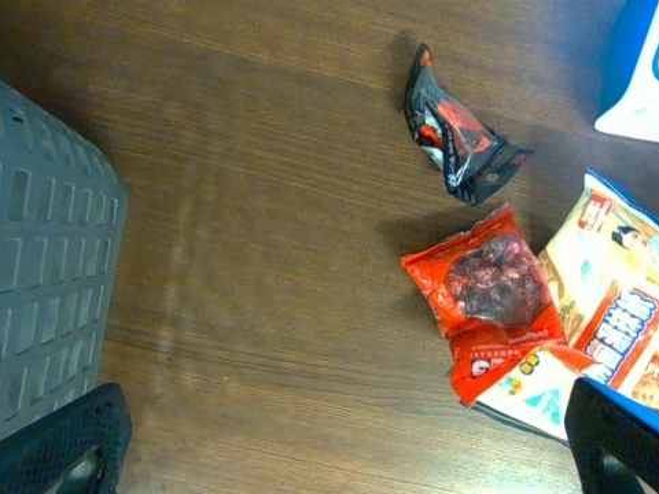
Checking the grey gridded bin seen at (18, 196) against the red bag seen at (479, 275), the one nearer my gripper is the grey gridded bin.
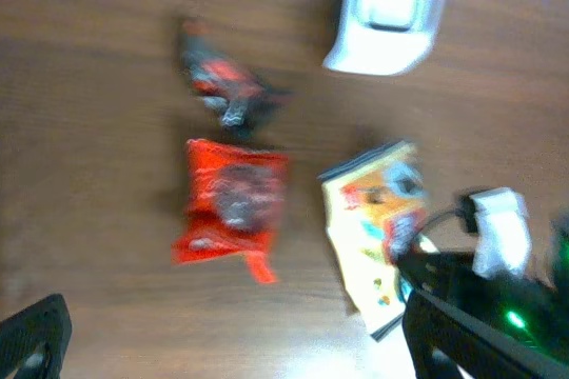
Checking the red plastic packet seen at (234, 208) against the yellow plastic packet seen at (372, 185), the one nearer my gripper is the red plastic packet.
